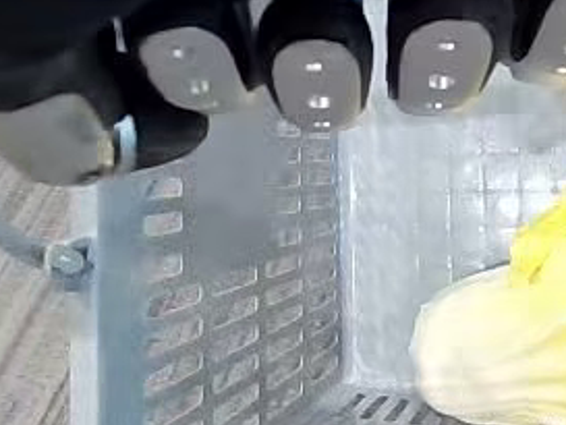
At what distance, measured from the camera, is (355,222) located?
1.303 feet

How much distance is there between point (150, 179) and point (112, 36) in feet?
0.571

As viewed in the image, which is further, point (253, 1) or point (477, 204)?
point (477, 204)

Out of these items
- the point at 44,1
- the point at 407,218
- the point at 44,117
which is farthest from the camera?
the point at 407,218

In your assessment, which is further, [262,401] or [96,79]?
[262,401]

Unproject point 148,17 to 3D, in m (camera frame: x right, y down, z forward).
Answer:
(-0.018, -0.026, 0.080)

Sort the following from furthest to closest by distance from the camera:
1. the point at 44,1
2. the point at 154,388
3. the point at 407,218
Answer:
1. the point at 407,218
2. the point at 154,388
3. the point at 44,1

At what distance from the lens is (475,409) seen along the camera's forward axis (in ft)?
1.012

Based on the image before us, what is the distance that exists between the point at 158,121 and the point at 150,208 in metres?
0.163

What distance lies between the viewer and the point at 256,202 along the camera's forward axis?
0.324 metres

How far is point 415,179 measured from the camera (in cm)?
38.1

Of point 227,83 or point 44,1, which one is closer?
point 44,1

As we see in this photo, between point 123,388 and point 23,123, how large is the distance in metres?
0.193

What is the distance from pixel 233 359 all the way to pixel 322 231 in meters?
0.100

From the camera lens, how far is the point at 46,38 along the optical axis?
6.9 centimetres

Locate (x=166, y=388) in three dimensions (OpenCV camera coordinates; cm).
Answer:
(-4.9, 7.4, 28.2)

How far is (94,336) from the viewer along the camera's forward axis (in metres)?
0.248

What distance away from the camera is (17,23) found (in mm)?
64

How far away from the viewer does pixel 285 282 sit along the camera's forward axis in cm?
34.6

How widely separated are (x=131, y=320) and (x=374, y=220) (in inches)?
7.23

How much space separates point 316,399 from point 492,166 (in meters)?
0.168

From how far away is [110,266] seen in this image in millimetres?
251

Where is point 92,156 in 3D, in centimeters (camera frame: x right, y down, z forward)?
(-3.1, -0.9, 10.3)
